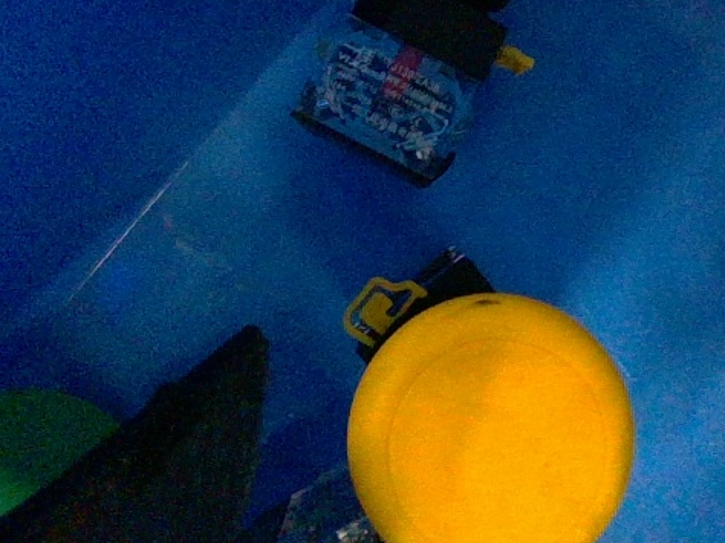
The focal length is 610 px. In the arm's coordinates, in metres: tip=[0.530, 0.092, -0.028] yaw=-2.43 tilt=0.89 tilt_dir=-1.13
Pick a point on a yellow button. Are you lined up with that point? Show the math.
Yellow button: at (491, 430)
Going straight down, the gripper lands at: (499, 338)
Offset right in the image: about -0.010 m
Offset up in the image: about -0.014 m
Image right, in the arm's axes = (cos(yaw), sin(yaw)) = (cos(-2.43), sin(-2.43)) = (-0.757, -0.653)
Image up, in the arm's axes = (-sin(yaw), cos(yaw)) = (0.653, -0.757)
Move = offset right * image right + offset up * image up = -0.010 * (-0.757, -0.653) + (-0.014) * (0.653, -0.757) = (-0.002, 0.017) m
Target = tip + move = (0.530, 0.092) + (-0.002, 0.017) = (0.528, 0.109) m
Length of the move = sqrt((-0.002)^2 + 0.017^2) = 0.017 m
Lined up (within 0.02 m)? 0.017 < 0.02, so yes
